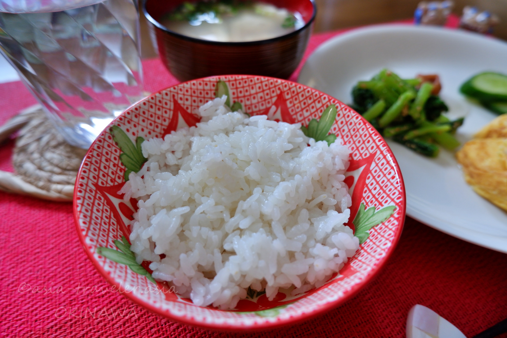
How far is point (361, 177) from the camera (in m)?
0.12
